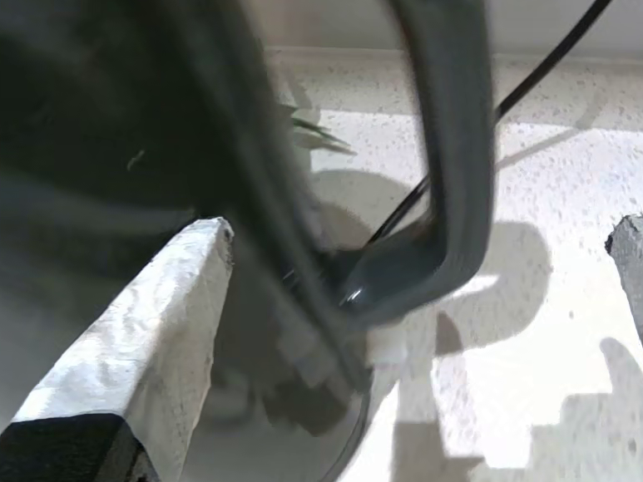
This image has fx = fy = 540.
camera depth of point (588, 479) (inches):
9.1
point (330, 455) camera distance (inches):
9.9
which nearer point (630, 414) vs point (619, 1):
point (630, 414)
